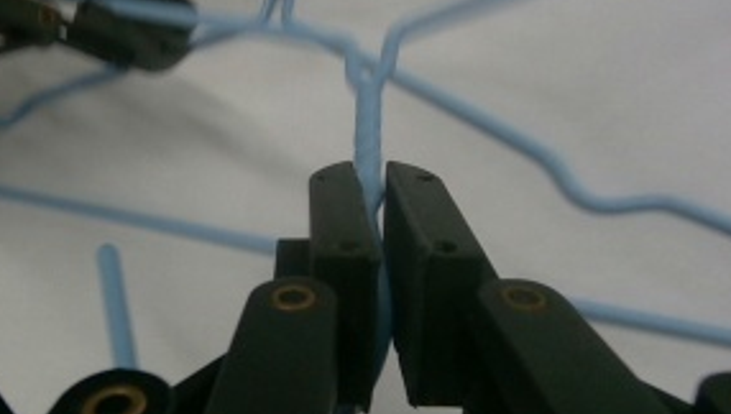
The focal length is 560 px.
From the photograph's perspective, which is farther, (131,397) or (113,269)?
(113,269)

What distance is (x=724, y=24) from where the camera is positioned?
200 millimetres

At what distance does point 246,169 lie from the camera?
0.744 feet

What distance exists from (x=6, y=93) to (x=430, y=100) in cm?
21.8

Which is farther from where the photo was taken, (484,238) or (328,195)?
(484,238)

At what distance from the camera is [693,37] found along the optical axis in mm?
201

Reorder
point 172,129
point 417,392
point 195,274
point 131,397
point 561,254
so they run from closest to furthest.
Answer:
1. point 131,397
2. point 417,392
3. point 561,254
4. point 195,274
5. point 172,129

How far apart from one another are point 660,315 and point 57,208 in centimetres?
24.2

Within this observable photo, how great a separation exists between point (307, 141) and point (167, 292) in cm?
8.3

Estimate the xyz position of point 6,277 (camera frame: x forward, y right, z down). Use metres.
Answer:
(0.240, -0.163, 0.032)

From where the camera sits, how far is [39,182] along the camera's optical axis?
249mm

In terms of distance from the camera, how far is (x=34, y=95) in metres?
0.265

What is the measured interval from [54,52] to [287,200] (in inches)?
6.21

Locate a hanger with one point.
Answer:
(673, 205)

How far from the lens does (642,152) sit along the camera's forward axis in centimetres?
19.5

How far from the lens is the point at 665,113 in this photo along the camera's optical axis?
197 millimetres

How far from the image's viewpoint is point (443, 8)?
226 millimetres

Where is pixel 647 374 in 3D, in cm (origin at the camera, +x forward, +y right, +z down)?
(17.7, 8.5, 5.1)
